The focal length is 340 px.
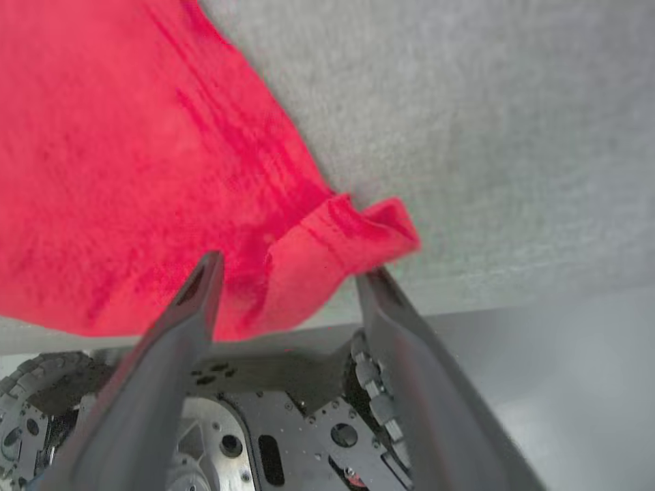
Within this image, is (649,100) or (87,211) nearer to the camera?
(649,100)

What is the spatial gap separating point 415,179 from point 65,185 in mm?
131

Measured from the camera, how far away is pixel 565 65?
90 millimetres

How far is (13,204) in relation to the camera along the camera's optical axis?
12.4cm

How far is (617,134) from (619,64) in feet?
0.057

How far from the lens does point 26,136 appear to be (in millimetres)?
114

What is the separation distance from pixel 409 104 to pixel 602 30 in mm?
49

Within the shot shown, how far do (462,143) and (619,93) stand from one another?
0.127 ft

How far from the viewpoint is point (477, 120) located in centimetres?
9.7

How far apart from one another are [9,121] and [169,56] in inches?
3.06

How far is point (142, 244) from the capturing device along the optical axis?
123 millimetres

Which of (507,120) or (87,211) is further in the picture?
(87,211)

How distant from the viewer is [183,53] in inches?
3.84

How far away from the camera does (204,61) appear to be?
9.7 cm

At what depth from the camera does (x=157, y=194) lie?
116 millimetres

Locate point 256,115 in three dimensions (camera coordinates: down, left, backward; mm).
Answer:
(-40, 22, -101)

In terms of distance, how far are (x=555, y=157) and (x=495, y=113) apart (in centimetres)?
2.1

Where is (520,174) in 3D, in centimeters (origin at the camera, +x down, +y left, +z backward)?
(-2.0, -5.4, -10.0)

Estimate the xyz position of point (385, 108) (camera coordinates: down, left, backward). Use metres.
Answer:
(-0.040, -0.017, -0.099)

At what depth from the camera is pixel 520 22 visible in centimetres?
8.9
